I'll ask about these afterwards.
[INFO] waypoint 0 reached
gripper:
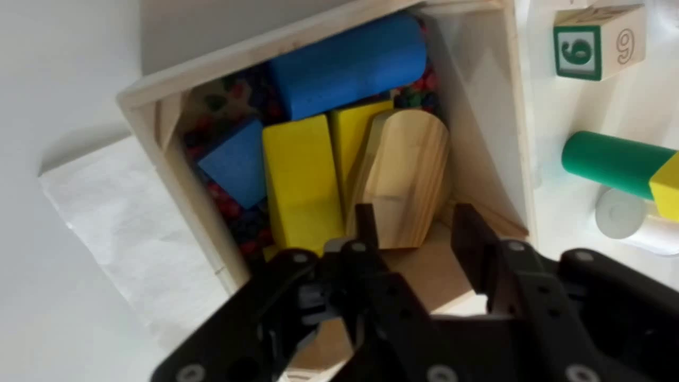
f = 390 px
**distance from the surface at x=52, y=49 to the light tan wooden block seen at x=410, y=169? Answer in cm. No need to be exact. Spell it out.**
Fifteen centimetres

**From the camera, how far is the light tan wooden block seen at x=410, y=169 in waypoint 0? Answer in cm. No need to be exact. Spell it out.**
Nineteen centimetres

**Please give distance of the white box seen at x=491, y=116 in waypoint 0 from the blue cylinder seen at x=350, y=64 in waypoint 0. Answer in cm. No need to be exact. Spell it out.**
Six centimetres

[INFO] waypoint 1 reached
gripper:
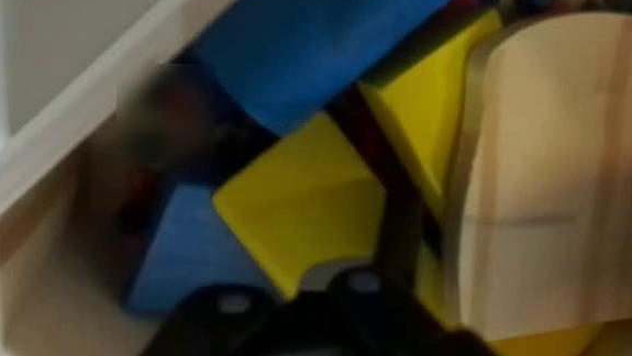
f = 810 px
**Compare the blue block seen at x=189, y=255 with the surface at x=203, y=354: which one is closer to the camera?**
The surface at x=203, y=354

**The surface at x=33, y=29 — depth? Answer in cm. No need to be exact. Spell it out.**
Seventeen centimetres

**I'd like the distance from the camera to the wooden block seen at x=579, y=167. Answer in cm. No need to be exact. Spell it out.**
Sixteen centimetres

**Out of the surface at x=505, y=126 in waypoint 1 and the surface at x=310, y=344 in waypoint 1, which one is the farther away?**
The surface at x=505, y=126 in waypoint 1

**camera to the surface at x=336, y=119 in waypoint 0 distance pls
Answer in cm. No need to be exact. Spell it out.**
Seventeen centimetres

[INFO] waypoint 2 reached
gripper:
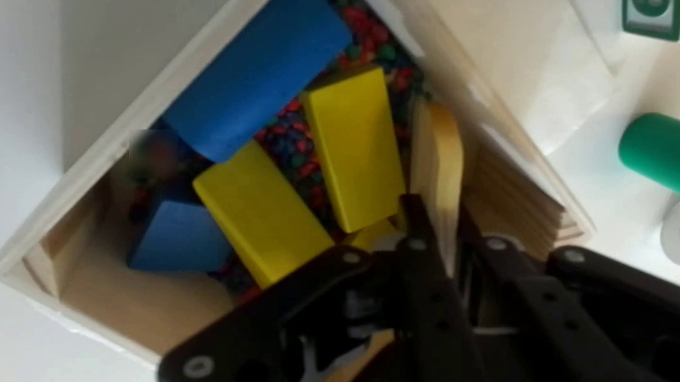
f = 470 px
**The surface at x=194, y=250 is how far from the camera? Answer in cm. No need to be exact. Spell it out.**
Seventeen centimetres

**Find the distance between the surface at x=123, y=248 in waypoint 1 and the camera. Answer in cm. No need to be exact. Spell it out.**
Eighteen centimetres

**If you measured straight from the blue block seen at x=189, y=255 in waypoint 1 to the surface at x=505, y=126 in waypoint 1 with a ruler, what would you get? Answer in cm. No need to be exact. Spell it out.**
Seven centimetres

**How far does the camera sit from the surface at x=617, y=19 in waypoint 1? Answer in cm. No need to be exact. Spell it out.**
Fifteen centimetres

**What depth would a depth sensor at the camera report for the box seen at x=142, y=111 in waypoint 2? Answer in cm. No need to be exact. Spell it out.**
Eleven centimetres

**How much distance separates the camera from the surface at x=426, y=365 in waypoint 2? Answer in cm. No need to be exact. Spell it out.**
Eight centimetres

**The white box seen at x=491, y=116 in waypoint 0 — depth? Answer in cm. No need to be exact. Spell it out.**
Seventeen centimetres

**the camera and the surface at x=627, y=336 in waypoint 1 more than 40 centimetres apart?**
No

